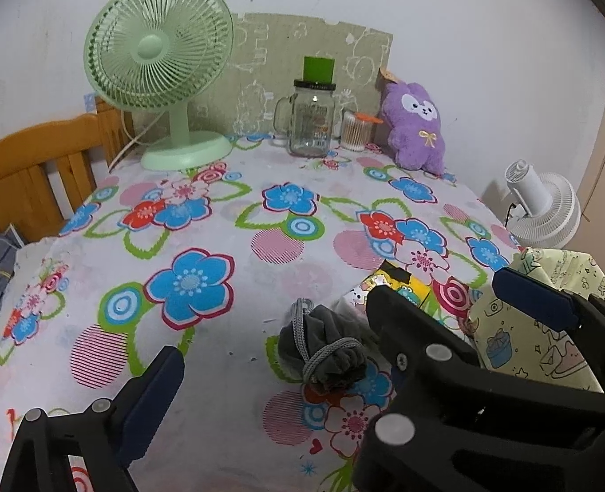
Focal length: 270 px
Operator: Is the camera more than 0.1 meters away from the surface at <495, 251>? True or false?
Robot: True
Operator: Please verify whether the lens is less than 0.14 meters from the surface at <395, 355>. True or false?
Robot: True
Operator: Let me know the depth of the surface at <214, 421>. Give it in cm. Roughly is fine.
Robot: 14 centimeters
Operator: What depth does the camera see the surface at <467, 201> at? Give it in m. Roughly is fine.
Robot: 0.44 meters
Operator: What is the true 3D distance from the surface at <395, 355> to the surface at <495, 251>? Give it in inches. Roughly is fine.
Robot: 14 inches
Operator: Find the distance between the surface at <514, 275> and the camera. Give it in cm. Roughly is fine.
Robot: 12 centimeters
